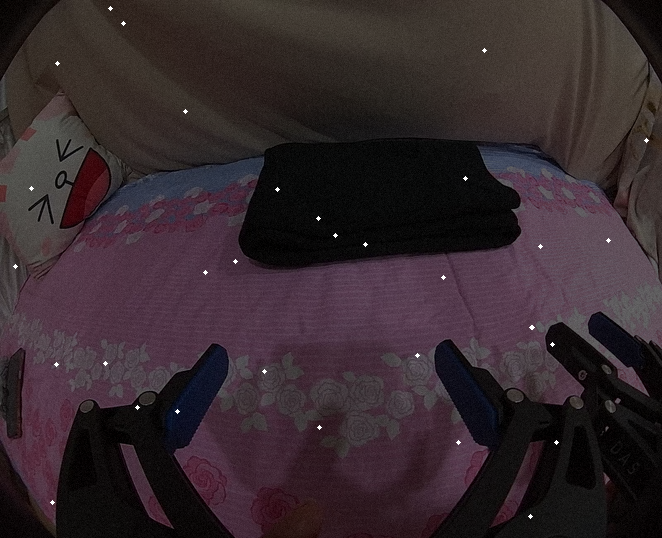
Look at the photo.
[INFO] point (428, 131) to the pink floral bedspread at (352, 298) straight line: 34.0 centimetres
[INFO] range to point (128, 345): 18.6 centimetres
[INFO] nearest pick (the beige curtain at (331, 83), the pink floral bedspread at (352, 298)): the pink floral bedspread
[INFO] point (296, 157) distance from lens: 29.2 centimetres
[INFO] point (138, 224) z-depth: 33.8 centimetres
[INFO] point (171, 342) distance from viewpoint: 19.0 centimetres
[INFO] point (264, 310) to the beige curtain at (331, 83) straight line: 31.0 centimetres
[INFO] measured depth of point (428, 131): 36.8 centimetres
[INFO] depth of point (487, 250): 23.7 centimetres
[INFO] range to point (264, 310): 21.1 centimetres
